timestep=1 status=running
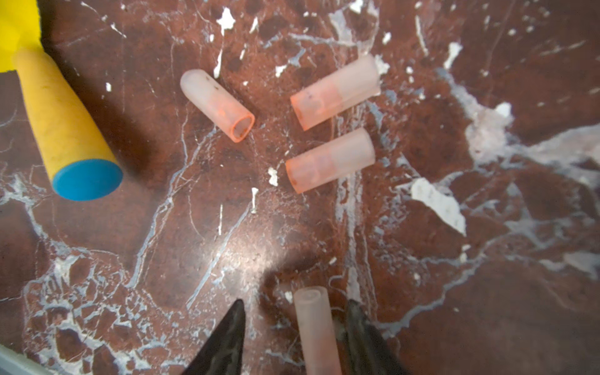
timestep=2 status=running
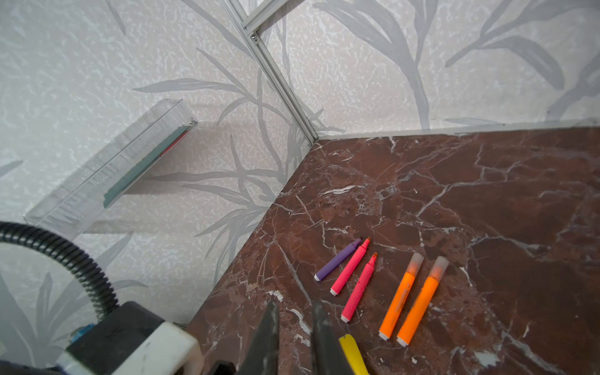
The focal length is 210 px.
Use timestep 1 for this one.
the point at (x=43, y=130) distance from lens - 9.8 centimetres.
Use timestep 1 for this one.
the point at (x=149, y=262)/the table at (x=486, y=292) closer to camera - The table at (x=486, y=292).
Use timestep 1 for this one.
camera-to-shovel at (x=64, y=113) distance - 10.5 centimetres.
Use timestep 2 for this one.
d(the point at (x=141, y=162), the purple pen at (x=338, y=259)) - 43.6 centimetres.
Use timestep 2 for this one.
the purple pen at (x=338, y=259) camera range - 42.0 centimetres.
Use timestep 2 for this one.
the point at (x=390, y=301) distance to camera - 33.6 centimetres.
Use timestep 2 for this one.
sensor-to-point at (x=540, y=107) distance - 37.7 centimetres.
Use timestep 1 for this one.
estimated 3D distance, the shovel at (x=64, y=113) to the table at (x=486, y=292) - 20.6 centimetres.
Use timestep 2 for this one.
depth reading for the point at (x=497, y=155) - 37.7 centimetres.
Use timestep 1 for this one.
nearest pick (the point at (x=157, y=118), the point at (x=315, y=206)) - The point at (x=315, y=206).
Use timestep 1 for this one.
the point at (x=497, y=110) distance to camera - 8.4 centimetres.
